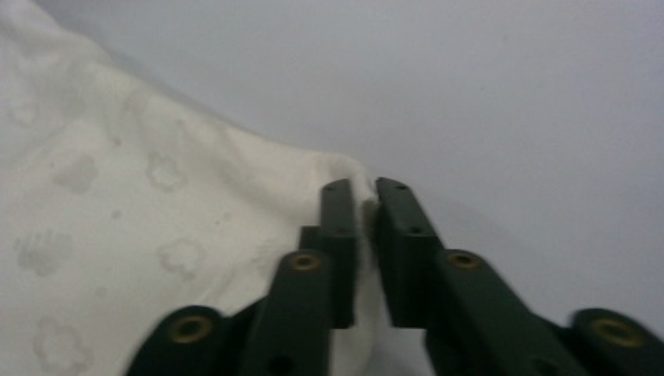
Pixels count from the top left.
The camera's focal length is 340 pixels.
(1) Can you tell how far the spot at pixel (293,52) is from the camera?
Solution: about 7.1 inches
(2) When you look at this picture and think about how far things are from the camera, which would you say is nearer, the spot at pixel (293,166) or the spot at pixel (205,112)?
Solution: the spot at pixel (293,166)
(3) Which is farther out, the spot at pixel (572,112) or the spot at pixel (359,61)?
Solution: the spot at pixel (359,61)
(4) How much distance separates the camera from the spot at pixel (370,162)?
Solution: about 5.6 inches
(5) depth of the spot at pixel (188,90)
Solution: about 6.7 inches
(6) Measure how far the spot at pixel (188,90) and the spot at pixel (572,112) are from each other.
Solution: about 7.1 inches
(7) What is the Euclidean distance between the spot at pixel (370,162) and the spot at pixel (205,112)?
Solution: about 3.3 inches
